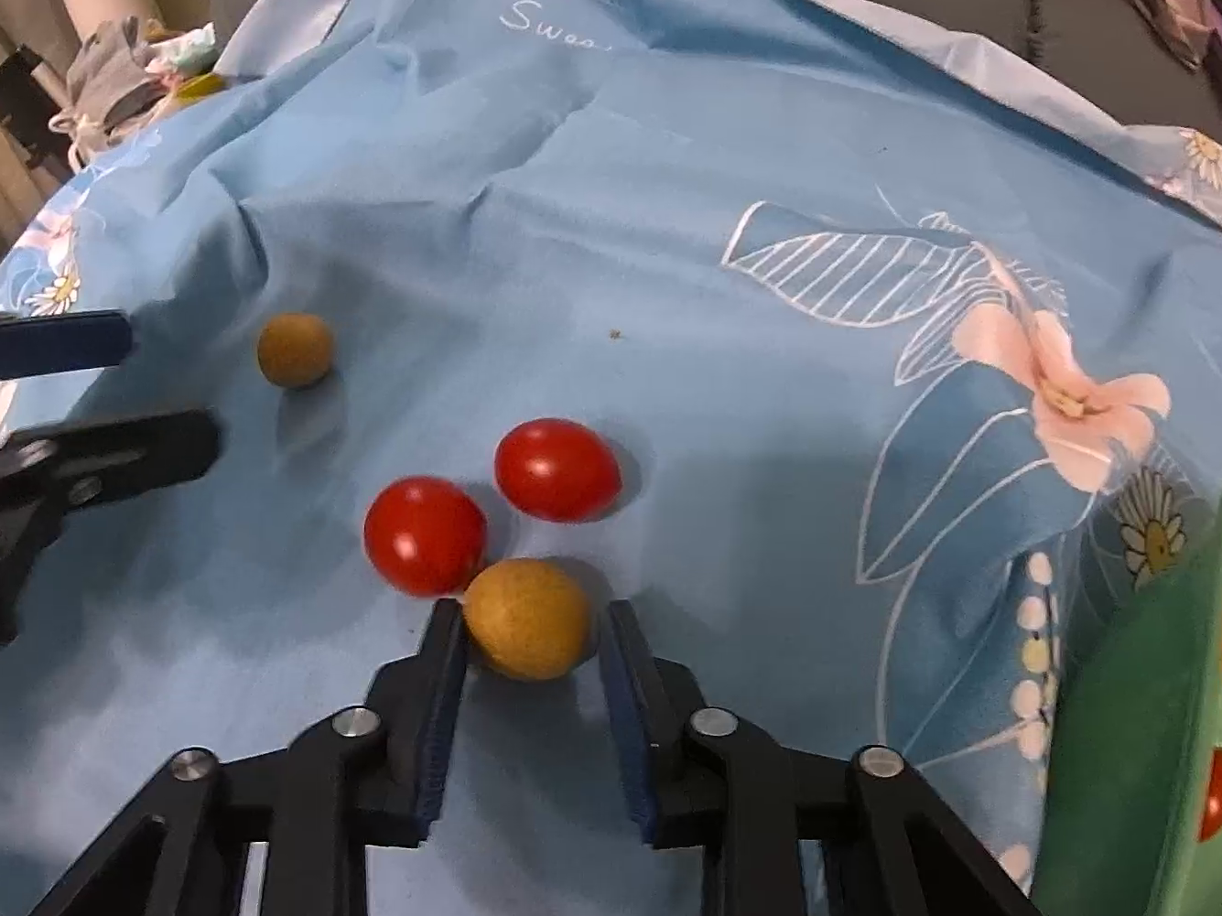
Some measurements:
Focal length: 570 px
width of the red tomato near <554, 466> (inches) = 1
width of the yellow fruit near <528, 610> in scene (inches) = 1
